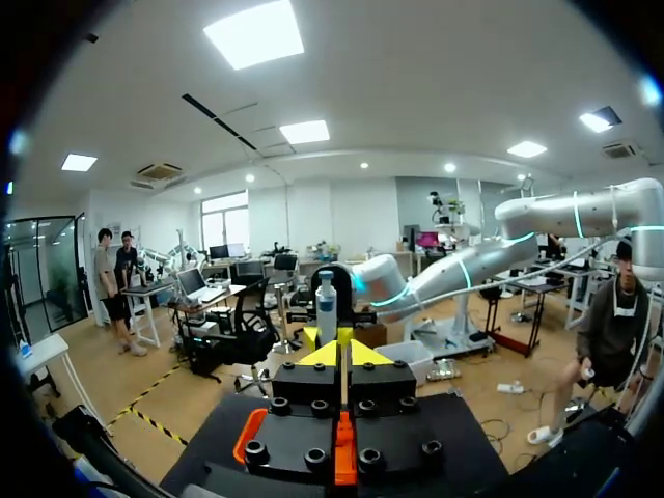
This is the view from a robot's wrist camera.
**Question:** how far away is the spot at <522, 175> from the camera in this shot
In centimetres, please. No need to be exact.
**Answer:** roughly 387 cm

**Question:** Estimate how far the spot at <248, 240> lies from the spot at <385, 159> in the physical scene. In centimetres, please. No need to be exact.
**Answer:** roughly 371 cm

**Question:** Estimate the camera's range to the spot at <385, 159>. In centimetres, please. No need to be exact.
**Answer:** roughly 372 cm

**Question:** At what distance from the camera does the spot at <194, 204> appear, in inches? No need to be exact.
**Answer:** roughly 201 in

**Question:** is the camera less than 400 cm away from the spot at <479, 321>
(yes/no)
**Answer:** yes

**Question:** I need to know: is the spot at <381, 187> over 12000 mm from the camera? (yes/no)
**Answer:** no

